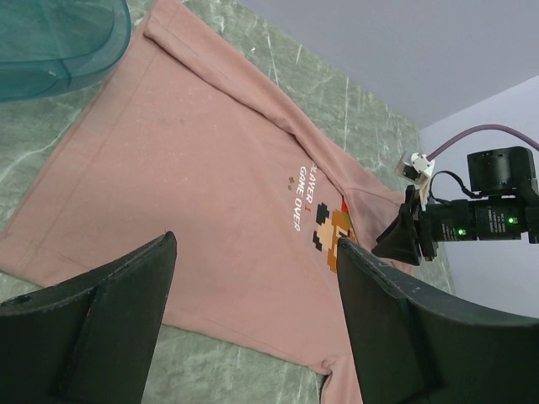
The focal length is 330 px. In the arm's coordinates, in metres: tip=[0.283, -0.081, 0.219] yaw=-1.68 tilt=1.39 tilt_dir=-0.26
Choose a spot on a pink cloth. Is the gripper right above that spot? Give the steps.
Pink cloth: pixel (189, 146)
Spot straight below the gripper: (110, 298)
Gap right in the image ~ 0.049 m
Gap up in the image ~ 0.182 m
Image right, in the arm's axes = (cos(yaw), sin(yaw)) = (cos(-1.68), sin(-1.68)) = (-0.109, -0.994)
Image up, in the arm's axes = (-sin(yaw), cos(yaw)) = (0.994, -0.109)
Move = gap right * image right + gap up * image up = 0.049 * (-0.109, -0.994) + 0.182 * (0.994, -0.109) = (0.176, -0.069) m
New position = tip + move = (0.283, -0.081) + (0.176, -0.069) = (0.459, -0.150) m
Length of the move = sqrt(0.176**2 + (-0.069)**2) = 0.189 m
Lined up (within 0.02 m)? 0.189 >= 0.02, so no
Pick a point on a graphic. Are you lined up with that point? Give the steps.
Graphic: pixel (333, 227)
Spot straight below the gripper: (110, 298)
Gap right in the image ~ 0.315 m
Gap up in the image ~ 0.152 m
Image right, in the arm's axes = (cos(yaw), sin(yaw)) = (cos(-1.68), sin(-1.68)) = (-0.109, -0.994)
Image up, in the arm's axes = (-sin(yaw), cos(yaw)) = (0.994, -0.109)
Move = gap right * image right + gap up * image up = 0.315 * (-0.109, -0.994) + 0.152 * (0.994, -0.109) = (0.117, -0.330) m
New position = tip + move = (0.283, -0.081) + (0.117, -0.330) = (0.400, -0.411) m
Length of the move = sqrt(0.117**2 + (-0.330)**2) = 0.350 m
Lined up (within 0.02 m)? 0.350 >= 0.02, so no
